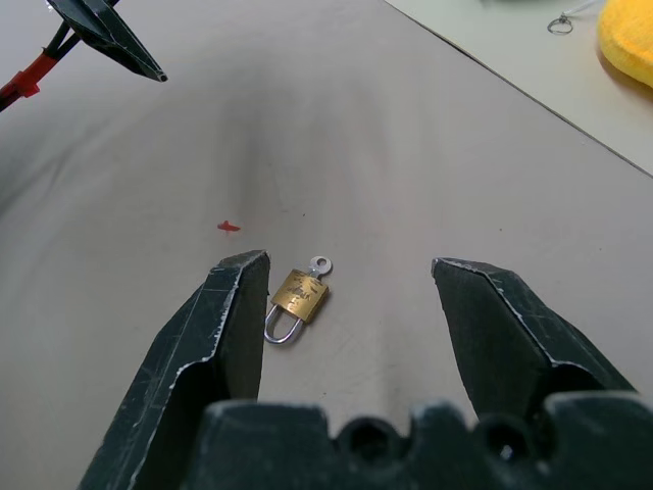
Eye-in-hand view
If you measured straight from the table at (153, 184) to the spot at (228, 129) with a ruler, what would you get? A rough figure will do.
The estimated distance from the spot at (228, 129) to the table at (153, 184) is 0.07 meters.
I'm wondering how far the spot at (50, 169) is from the spot at (182, 130). A rough figure will do.
The spot at (182, 130) and the spot at (50, 169) are 0.11 meters apart.
Is the table at (153, 184) at less than 0.2 meters from the camera? True or false?
False
Work out how far the spot at (132, 190) is from the camera's viewpoint. A rough figure will do.
The camera sees the spot at (132, 190) at a depth of 0.28 meters.
From this vantage point, how far off is the spot at (228, 129)? A rough figure will do.
The camera sees the spot at (228, 129) at a depth of 0.30 meters.
What's the depth of the spot at (598, 180) in this frame? A rough figure will do.
The camera depth at the spot at (598, 180) is 0.22 meters.
Estimate the true distance between the spot at (132, 190) and the spot at (614, 152). A rough figure will do.
Between the spot at (132, 190) and the spot at (614, 152), the distance is 0.30 meters.
Find the distance between the spot at (50, 169) and the camera. A rough figure will do.
In this image, the depth of the spot at (50, 169) is roughly 0.31 meters.
